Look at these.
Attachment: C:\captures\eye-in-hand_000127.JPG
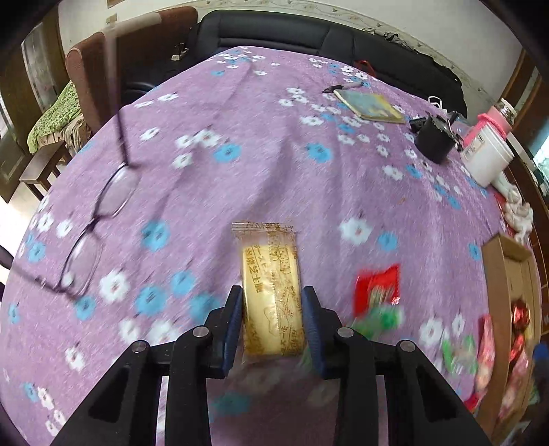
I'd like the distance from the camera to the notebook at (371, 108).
259 millimetres
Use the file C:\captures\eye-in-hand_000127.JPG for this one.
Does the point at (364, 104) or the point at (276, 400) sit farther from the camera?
the point at (364, 104)
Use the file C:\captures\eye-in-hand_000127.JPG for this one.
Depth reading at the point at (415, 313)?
131 millimetres
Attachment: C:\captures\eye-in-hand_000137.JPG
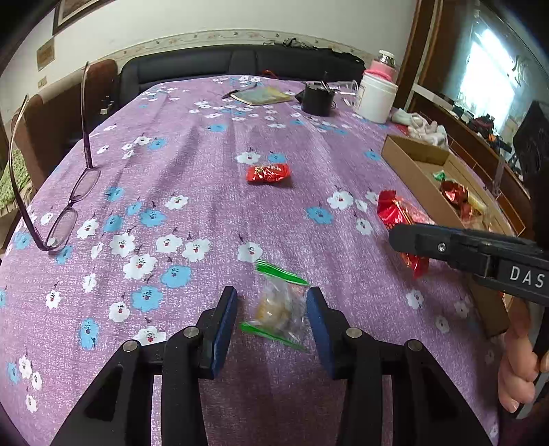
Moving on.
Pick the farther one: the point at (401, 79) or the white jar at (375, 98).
the point at (401, 79)
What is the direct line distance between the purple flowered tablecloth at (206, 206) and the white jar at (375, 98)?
424 millimetres
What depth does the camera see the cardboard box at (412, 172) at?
219 millimetres
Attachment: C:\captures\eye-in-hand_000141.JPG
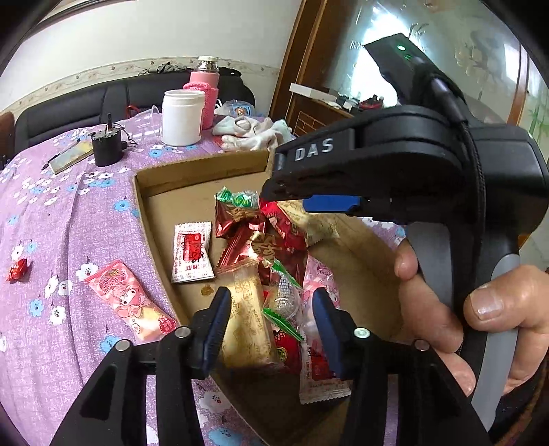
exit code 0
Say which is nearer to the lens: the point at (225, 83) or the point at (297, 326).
the point at (297, 326)
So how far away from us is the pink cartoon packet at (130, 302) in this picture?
126 millimetres
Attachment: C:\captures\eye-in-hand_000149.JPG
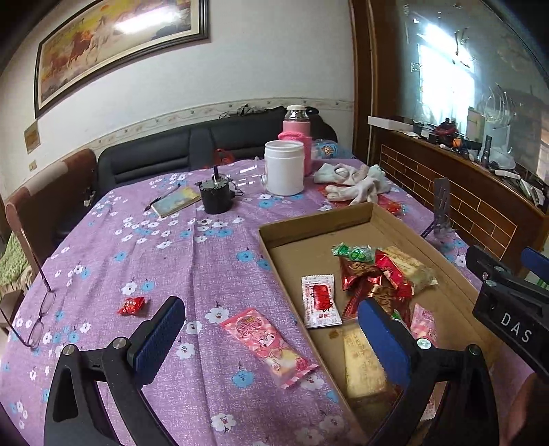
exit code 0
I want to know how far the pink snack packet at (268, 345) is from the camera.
171 millimetres
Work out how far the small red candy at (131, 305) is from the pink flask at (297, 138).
471 millimetres
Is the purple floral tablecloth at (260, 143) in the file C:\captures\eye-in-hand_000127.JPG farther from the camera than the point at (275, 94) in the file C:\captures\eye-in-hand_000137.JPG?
no
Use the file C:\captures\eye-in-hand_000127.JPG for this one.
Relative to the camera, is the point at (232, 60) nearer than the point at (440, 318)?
no
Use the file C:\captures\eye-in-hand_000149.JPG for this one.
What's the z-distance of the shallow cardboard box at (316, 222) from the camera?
307 millimetres
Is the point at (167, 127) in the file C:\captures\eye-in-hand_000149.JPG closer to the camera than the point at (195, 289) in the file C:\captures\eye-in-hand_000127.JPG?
no
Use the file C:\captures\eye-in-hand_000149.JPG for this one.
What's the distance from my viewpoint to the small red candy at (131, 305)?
207 millimetres
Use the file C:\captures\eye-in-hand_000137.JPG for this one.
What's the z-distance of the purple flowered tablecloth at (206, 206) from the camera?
174 millimetres
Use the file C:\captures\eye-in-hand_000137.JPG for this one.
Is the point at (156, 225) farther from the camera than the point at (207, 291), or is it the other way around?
the point at (156, 225)
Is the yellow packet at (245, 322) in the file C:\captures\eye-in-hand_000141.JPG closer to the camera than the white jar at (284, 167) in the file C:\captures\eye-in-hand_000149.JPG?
yes
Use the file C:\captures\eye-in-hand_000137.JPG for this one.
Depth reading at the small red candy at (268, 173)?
192 millimetres
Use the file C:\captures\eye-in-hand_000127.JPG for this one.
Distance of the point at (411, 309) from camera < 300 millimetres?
yes
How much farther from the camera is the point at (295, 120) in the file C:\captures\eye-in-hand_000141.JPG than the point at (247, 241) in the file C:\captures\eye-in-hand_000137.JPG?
1098 millimetres
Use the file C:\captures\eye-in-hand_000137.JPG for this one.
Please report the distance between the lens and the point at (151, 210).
164 millimetres
